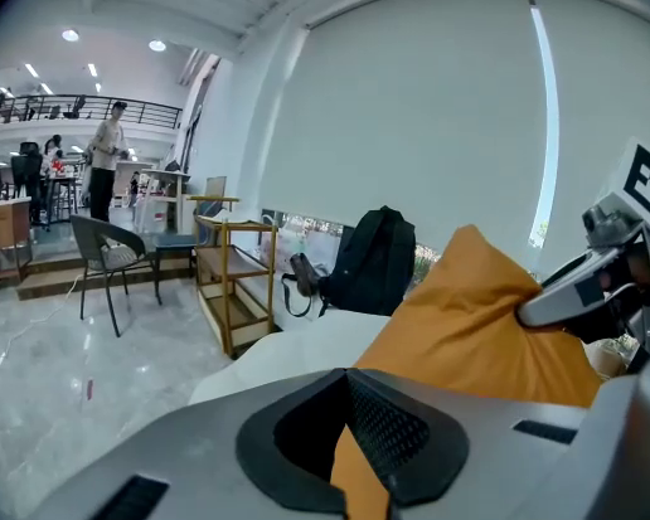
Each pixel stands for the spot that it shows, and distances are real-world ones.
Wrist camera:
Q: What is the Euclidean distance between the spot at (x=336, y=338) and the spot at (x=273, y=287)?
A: about 54.4 cm
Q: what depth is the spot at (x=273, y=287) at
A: about 100.8 cm
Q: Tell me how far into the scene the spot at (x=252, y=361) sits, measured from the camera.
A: about 55.4 cm
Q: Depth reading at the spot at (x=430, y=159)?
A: about 69.6 cm
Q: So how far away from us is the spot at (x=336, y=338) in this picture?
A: about 57.3 cm
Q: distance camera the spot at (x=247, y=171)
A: about 137.1 cm
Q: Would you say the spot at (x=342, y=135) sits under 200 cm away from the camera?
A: yes
